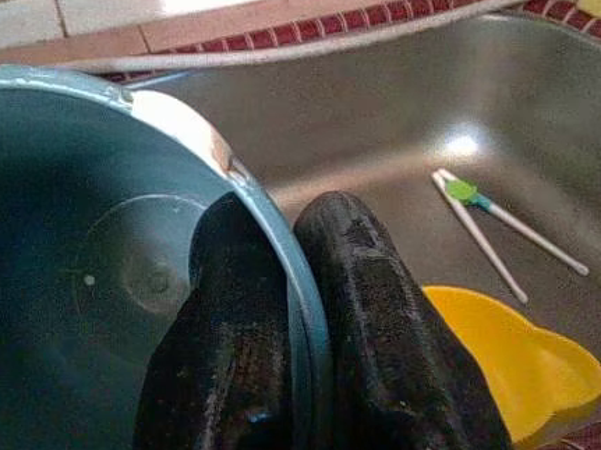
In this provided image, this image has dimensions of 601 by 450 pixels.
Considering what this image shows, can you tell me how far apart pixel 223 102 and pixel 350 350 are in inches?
14.06

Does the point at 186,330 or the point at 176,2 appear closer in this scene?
the point at 186,330

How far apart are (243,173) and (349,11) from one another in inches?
15.73

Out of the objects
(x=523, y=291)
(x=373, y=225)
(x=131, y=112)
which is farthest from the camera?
(x=523, y=291)

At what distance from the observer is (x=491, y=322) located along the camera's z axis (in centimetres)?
33.2

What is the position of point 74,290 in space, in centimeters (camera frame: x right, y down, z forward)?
(-5.7, 1.7, 13.8)

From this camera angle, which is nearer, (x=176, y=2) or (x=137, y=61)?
(x=137, y=61)

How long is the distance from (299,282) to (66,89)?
0.035 meters

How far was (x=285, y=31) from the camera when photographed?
0.409 meters

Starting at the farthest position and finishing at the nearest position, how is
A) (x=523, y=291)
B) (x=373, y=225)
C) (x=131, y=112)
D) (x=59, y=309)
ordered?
(x=523, y=291) > (x=59, y=309) > (x=373, y=225) > (x=131, y=112)

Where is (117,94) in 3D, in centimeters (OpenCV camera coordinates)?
(-2.1, -1.5, 6.1)

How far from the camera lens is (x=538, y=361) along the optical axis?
0.321 m

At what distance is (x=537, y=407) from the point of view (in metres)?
0.310

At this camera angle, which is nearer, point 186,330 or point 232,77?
point 186,330

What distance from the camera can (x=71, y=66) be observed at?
36.1 centimetres

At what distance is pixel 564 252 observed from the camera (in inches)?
17.13

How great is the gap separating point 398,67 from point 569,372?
0.813 ft

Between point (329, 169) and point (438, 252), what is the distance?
112 mm

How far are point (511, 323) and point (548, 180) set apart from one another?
0.178 metres

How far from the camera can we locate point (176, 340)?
64 millimetres

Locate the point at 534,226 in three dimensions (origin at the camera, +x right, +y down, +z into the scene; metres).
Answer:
(0.181, 0.000, 0.455)

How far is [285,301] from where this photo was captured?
0.223 feet

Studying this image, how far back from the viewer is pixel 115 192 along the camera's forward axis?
0.431ft
